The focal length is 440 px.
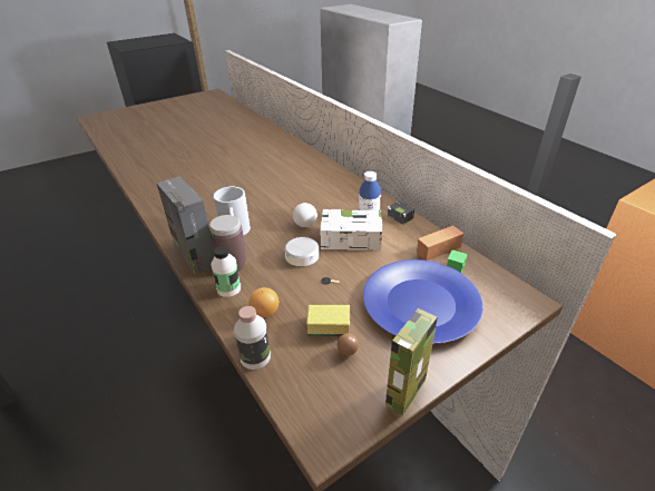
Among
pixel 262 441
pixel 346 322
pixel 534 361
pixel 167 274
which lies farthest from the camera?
pixel 167 274

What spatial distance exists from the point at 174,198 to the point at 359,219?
455 mm

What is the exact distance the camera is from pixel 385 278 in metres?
1.03

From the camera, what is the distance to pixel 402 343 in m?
0.67

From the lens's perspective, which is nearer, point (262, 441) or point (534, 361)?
point (534, 361)

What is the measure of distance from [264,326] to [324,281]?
0.858 ft

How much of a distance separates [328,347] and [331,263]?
0.27 meters

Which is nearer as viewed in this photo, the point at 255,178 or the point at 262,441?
the point at 255,178

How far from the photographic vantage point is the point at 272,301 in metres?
0.93

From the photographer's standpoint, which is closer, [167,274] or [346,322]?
[346,322]

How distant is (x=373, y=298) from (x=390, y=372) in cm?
27.0

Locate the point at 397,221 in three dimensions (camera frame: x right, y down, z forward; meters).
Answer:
(0.198, -0.070, 1.241)

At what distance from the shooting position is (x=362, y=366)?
2.781ft

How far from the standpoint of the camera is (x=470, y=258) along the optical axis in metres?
1.10

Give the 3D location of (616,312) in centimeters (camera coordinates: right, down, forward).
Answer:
(122.3, 28.3, 182.5)

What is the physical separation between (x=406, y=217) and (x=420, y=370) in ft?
1.82

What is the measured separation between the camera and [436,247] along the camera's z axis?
42.83 inches

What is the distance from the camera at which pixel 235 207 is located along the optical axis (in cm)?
114.1

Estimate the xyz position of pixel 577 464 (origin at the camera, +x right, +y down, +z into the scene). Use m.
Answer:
(0.908, 0.797, 1.571)

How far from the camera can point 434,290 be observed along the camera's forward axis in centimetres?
100.9

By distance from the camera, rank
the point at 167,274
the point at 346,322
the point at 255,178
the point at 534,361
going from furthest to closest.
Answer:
1. the point at 167,274
2. the point at 255,178
3. the point at 534,361
4. the point at 346,322

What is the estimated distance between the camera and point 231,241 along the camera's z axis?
3.329ft

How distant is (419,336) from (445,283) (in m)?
0.37
